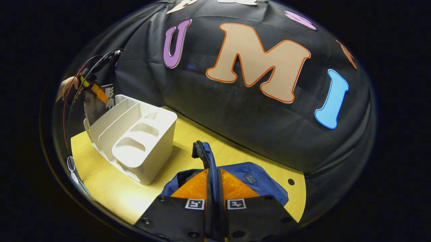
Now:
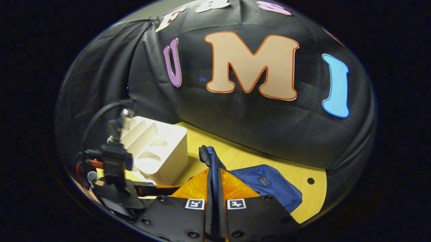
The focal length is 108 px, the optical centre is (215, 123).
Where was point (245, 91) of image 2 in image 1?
[246, 85]
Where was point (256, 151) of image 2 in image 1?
[241, 147]
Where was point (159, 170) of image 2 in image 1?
[143, 163]
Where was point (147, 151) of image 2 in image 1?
[128, 137]
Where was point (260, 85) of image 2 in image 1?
[262, 83]
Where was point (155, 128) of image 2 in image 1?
[139, 109]
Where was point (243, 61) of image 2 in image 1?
[253, 55]
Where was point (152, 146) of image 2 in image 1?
[134, 131]
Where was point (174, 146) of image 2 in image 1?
[162, 134]
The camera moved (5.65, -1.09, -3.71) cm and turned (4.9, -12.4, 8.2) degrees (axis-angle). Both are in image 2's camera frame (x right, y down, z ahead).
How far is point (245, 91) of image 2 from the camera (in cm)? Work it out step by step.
Match in image 1: (246, 85)
Lens distortion: too large to triangulate
Depth by eye ≈ 40.6 cm
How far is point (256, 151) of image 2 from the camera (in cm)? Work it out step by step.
Match in image 1: (241, 147)
Lens distortion: too large to triangulate
Depth by eye ≈ 58.0 cm
